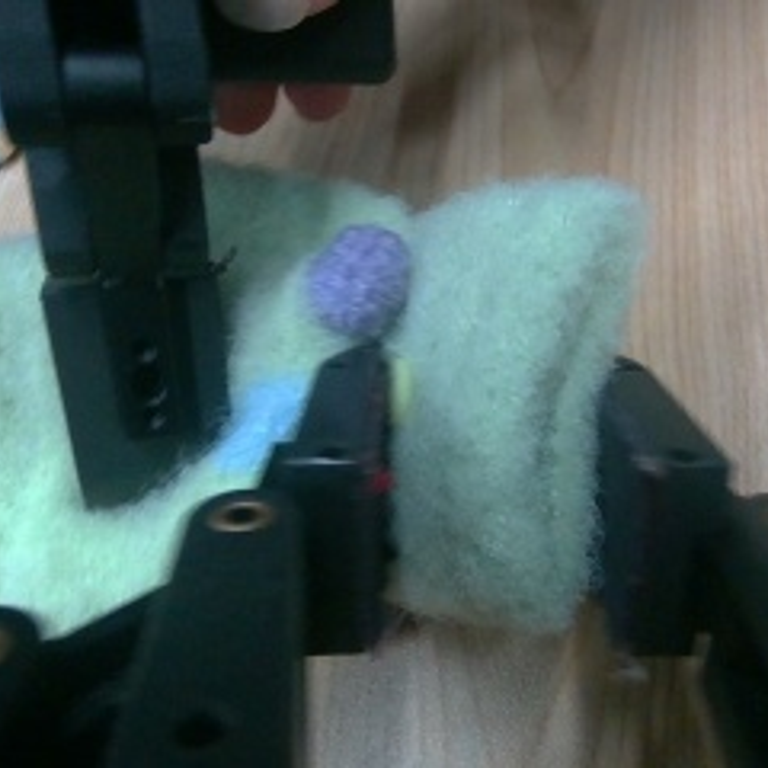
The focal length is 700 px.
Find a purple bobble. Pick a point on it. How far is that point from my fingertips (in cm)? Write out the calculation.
Where the fingertips would meet: pixel (472, 430), depth ≈ 11.4 cm
Purple bobble: pixel (363, 264), depth ≈ 9.9 cm
Forward = object depth - fingertip depth = 9.9 - 11.4 = -1.5 cm
Right of the fingertips ≈ -1.7 cm
Down from the fingertips ≈ -2.5 cm
Total distance = √(forward² + right² + down²) = √((-1.5)² + (-1.7)² + (-2.5)²) = 3.4 cm
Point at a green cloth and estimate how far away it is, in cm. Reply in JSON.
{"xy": [504, 340], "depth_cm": 8.4}
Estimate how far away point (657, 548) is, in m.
0.070
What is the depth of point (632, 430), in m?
0.075
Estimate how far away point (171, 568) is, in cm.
6.3
